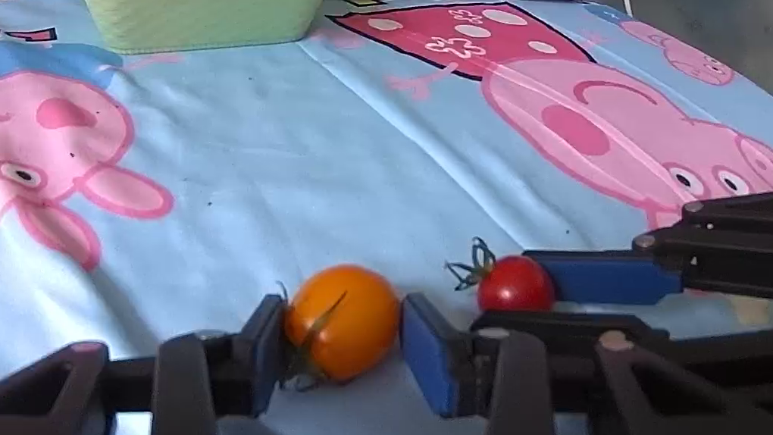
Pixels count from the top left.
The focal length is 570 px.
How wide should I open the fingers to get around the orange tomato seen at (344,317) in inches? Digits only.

1.2

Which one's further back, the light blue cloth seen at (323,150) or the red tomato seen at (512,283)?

light blue cloth

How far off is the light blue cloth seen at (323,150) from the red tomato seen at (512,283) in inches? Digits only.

4.3

